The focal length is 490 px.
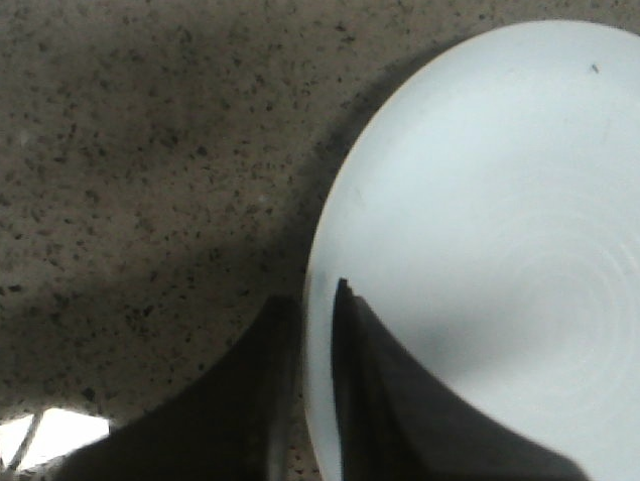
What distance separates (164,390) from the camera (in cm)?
13.7

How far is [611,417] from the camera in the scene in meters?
0.171

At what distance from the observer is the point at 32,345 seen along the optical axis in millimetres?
129

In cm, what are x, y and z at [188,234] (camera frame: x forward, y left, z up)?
(13.9, 3.7, 0.2)

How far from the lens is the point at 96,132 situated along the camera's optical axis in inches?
5.27

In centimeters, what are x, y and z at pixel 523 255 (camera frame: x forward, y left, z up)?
(16.4, -6.7, -0.5)

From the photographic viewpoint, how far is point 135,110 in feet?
0.448

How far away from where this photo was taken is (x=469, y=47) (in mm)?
148

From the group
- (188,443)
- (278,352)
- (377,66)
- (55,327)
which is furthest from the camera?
(377,66)

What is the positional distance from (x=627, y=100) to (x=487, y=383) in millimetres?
107

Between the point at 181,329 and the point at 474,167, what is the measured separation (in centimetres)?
10.2

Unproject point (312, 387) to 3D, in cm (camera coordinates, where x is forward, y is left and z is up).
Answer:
(14.2, 0.2, -4.1)

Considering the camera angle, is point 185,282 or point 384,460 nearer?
point 384,460

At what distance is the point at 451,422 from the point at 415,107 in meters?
0.102

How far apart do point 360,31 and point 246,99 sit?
0.138 feet

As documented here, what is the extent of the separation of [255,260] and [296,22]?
0.239 feet

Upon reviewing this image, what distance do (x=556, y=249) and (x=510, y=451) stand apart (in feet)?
0.393

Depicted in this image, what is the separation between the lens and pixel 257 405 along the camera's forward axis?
73 mm

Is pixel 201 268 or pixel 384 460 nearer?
pixel 384 460

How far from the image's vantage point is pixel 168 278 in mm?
138

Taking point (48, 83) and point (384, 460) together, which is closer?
point (384, 460)

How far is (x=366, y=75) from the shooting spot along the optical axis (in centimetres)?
15.2

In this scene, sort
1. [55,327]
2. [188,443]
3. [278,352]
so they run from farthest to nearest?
[55,327]
[278,352]
[188,443]
